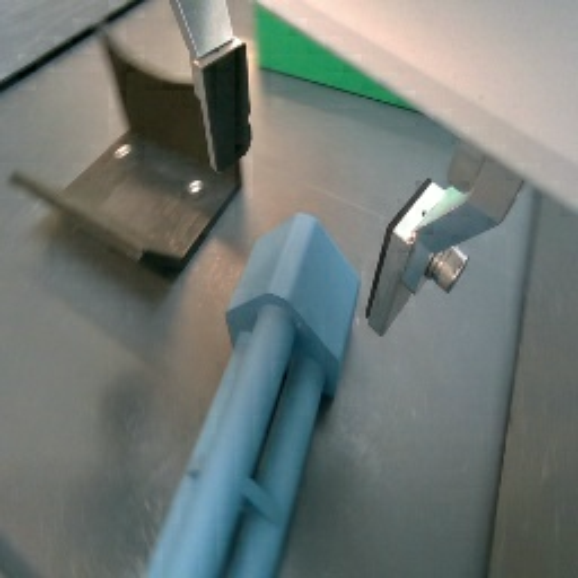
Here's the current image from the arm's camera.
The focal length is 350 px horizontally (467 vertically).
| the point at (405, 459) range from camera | 17.9 cm. |
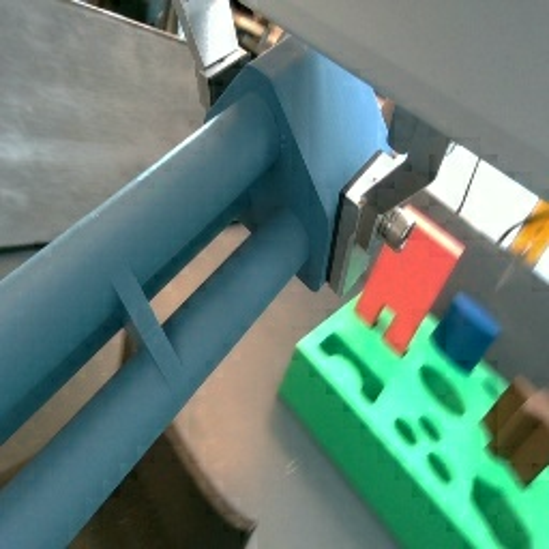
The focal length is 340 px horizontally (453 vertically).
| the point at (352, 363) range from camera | 33.7 cm. |
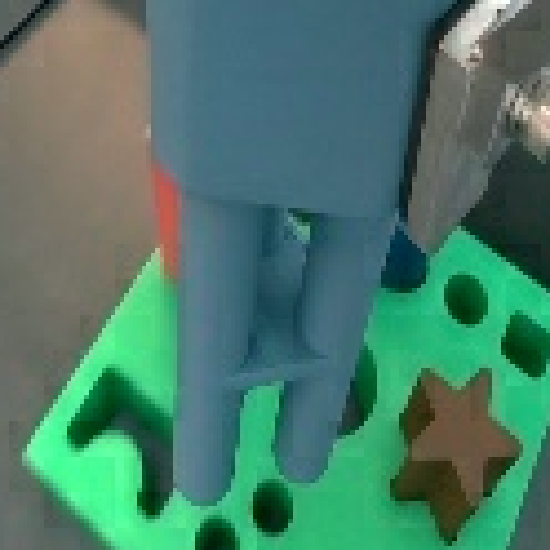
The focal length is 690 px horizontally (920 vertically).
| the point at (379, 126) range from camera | 12.7 cm. |
